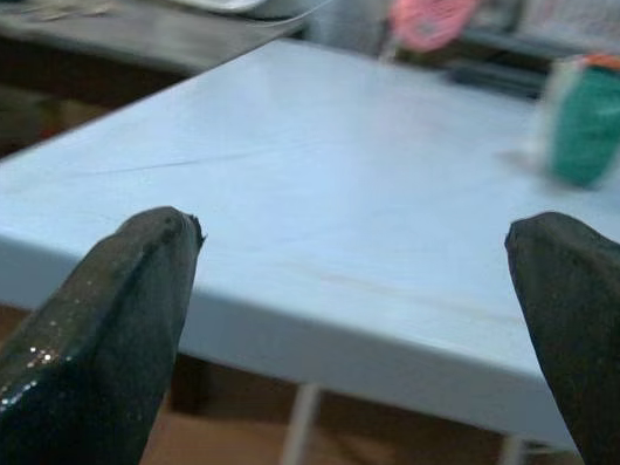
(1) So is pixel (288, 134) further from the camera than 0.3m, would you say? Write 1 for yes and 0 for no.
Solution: 1
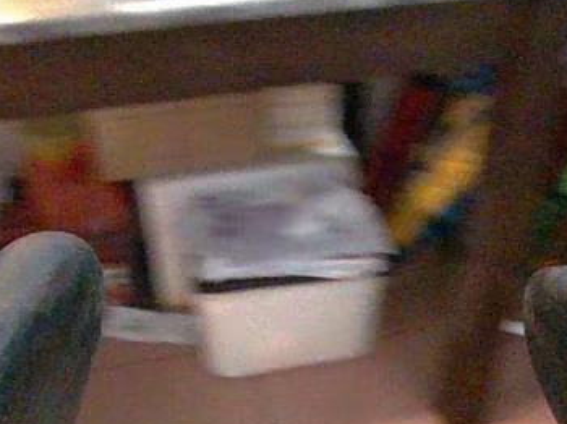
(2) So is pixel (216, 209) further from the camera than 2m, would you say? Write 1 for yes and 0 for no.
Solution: 0
